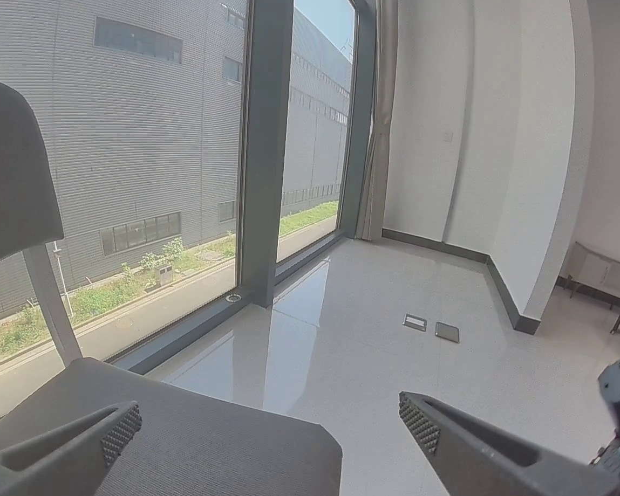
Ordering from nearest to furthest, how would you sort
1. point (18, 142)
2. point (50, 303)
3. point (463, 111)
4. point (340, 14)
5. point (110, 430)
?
1. point (110, 430)
2. point (18, 142)
3. point (50, 303)
4. point (340, 14)
5. point (463, 111)

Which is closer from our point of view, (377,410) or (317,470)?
(317,470)

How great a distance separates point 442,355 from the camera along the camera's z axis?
3.723 feet

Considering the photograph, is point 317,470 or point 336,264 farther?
point 336,264

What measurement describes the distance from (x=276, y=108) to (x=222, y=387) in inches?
40.90

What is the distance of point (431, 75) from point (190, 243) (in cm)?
251.7

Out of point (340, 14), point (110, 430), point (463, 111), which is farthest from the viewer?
point (463, 111)

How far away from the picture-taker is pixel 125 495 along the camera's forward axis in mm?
149

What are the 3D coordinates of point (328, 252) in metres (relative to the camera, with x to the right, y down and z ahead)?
(0.147, 0.036, 2.184)

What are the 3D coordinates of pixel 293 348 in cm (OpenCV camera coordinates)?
(-5.7, 39.4, 106.3)

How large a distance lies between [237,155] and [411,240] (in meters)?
2.076

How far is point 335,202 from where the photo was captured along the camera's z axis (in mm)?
2442

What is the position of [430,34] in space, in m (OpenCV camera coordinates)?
(1.152, -1.912, 2.118)

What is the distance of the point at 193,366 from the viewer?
86.5 cm

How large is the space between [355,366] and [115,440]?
104.6 centimetres

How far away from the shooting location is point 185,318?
3.340 feet

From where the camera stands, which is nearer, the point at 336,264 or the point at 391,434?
the point at 391,434

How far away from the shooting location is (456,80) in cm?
216.8

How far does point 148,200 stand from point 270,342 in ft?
2.299

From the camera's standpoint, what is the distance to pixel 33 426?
0.168 m

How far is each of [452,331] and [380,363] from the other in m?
0.519

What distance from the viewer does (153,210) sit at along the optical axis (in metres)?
0.802

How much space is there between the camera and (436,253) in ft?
8.388
